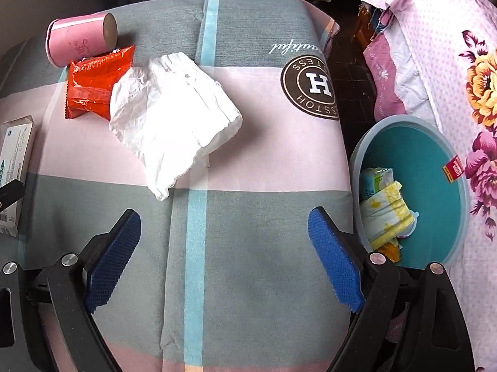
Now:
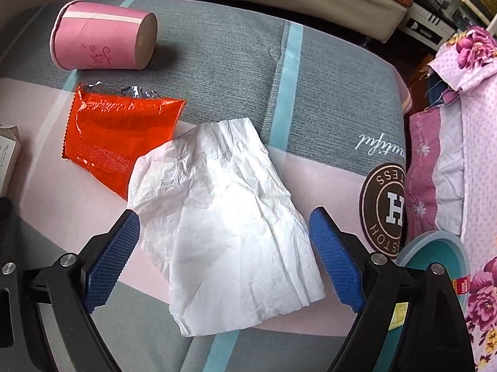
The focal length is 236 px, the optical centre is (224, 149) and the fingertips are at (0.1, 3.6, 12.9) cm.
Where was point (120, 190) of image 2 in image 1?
[105, 113]
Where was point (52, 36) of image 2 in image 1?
[47, 43]
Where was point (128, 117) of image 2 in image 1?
[104, 65]
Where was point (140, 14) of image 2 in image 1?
[102, 15]
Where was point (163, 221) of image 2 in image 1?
[135, 122]
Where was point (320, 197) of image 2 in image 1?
[247, 86]
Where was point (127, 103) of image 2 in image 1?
[102, 58]
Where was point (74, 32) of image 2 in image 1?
[62, 36]
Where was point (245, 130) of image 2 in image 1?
[179, 56]
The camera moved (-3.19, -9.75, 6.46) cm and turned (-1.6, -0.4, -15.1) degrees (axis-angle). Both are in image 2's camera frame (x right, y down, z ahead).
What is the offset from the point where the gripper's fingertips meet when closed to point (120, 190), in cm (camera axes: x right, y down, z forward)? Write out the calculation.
In image 1: (105, 113)
Lens distortion: too large to triangulate
Depth: about 14.4 cm
Right of the camera: about -6.9 cm
Down from the camera: about 2.7 cm
Offset = (right, down, depth) - fingertips = (-6.9, 2.7, 14.4) - (0.1, 3.6, 12.9) = (-7.0, -0.9, 1.5) cm
Would closing now pinch that exact spot? no
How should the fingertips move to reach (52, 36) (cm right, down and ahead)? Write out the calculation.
In image 1: (47, 43)
Lens distortion: too large to triangulate
Depth: about 14.8 cm
Right of the camera: about -15.1 cm
Down from the camera: about -10.0 cm
Offset = (right, down, depth) - fingertips = (-15.1, -10.0, 14.8) - (0.1, 3.6, 12.9) = (-15.2, -13.6, 1.9) cm
Would closing now pinch that exact spot? no
